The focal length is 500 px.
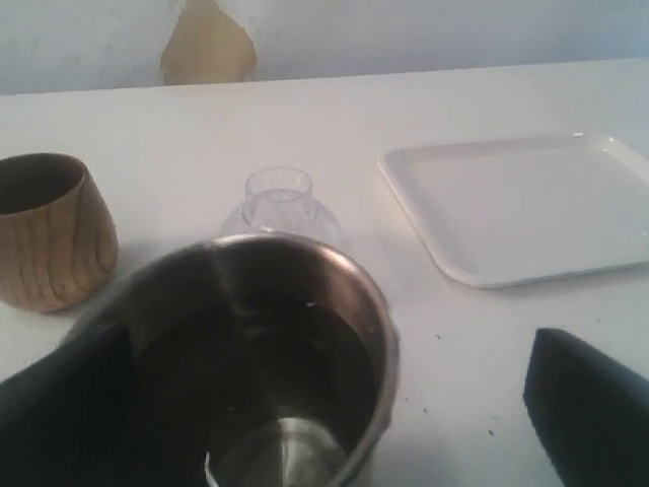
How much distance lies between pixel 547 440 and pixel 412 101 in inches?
19.13

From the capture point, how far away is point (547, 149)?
0.47 metres

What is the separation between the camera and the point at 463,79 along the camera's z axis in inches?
24.31

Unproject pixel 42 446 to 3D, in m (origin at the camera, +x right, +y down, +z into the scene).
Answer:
(-0.047, 0.038, 0.085)

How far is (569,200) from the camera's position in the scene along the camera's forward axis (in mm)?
407

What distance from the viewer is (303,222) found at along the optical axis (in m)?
0.30

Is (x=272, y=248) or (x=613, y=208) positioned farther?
(x=613, y=208)

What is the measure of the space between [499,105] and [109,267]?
444 mm

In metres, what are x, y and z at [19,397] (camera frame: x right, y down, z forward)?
(-0.050, 0.029, 0.082)

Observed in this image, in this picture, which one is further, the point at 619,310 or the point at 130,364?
the point at 619,310

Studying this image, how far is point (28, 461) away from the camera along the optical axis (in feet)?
0.27

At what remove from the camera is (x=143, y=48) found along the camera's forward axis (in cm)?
58.7

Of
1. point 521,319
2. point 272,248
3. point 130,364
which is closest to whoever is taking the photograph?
point 130,364

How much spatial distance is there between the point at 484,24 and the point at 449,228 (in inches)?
16.23

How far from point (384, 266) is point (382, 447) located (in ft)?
0.42

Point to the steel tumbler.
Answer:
(269, 346)

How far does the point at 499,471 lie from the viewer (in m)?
0.23

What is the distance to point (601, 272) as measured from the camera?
1.129ft
